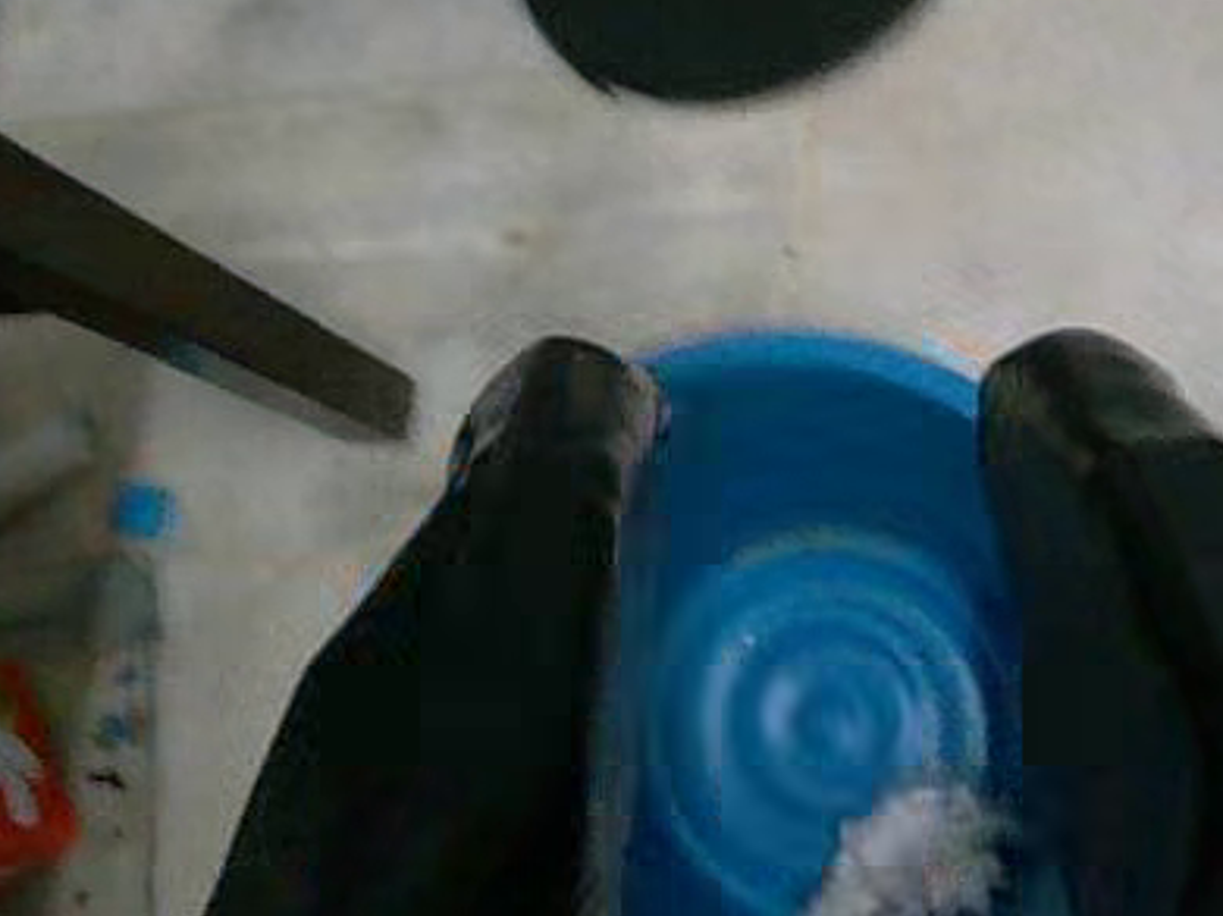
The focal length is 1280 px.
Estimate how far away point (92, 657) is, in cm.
72.2
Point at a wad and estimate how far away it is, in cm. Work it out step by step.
Pixel: (907, 864)
Opposite edges: (841, 837), (990, 911)
Size in the image = √((990 − 841)² + (911 − 837)²) = 166 px
Actual size ≈ 7.3 cm
Depth = focal length × actual size / size in the image = 1280 × 7.3 / 166 = 56.3 cm
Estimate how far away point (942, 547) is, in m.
0.61
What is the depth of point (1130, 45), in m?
0.70
